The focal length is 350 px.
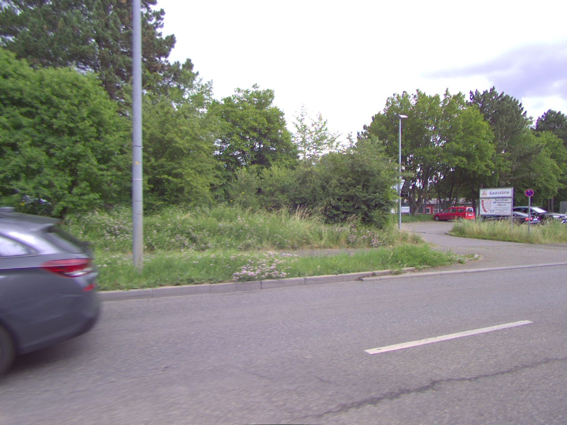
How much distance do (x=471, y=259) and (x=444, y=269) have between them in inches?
111

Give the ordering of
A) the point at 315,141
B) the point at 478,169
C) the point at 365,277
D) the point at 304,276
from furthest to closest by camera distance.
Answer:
the point at 478,169
the point at 315,141
the point at 365,277
the point at 304,276

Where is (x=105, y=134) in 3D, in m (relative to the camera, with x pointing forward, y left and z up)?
(11.13, 5.68, 2.38)

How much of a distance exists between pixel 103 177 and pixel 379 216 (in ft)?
36.8

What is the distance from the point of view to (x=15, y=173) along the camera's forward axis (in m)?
10.0

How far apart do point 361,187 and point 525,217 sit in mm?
13488

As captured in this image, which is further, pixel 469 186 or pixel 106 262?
pixel 469 186

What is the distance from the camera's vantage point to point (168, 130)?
1352 centimetres

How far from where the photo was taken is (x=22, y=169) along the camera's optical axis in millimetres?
10006

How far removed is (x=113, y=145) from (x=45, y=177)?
2347mm

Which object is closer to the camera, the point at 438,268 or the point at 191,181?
the point at 438,268

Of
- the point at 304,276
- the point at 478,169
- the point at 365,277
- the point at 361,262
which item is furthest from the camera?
the point at 478,169

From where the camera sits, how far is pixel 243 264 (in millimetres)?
7318

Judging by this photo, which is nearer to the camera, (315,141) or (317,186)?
(317,186)

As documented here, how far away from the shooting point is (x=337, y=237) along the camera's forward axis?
1434 cm

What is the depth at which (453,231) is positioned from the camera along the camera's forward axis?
23934 mm

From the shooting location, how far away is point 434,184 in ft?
138

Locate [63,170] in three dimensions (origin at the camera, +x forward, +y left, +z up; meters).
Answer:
(10.75, 6.78, 1.25)

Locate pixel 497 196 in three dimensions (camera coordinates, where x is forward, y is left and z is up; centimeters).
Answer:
(2238, -1375, 99)

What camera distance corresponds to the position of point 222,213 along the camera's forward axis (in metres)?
13.5

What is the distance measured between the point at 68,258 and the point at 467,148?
40.5 meters

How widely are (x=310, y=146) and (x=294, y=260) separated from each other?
2402 centimetres

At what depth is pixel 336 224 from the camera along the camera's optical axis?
614 inches
